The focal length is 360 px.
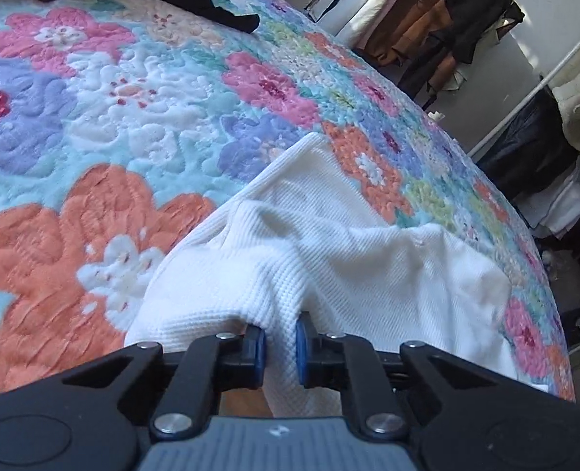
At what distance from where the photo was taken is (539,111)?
109.1cm

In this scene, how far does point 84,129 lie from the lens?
0.808 feet

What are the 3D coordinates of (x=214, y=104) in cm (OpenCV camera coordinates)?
(-8.0, -14.0, 36.2)

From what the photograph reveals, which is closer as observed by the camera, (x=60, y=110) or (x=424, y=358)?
(x=424, y=358)

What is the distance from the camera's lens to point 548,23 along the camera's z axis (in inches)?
42.68

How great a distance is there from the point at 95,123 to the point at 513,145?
4.559 feet

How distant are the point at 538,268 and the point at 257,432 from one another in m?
1.019

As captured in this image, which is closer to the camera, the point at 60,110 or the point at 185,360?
the point at 185,360

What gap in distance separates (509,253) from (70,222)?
78.2 cm

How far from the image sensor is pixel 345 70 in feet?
2.487

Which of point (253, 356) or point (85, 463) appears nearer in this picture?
point (85, 463)

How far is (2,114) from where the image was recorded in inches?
8.02

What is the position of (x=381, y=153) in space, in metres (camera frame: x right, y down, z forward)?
(0.147, -0.130, 0.557)

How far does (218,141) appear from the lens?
12.92 inches

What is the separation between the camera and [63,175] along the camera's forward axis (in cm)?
21.5

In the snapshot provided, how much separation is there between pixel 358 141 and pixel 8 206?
46.5 centimetres

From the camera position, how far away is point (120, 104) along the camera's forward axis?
11.06 inches

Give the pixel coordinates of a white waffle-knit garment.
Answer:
(321,254)
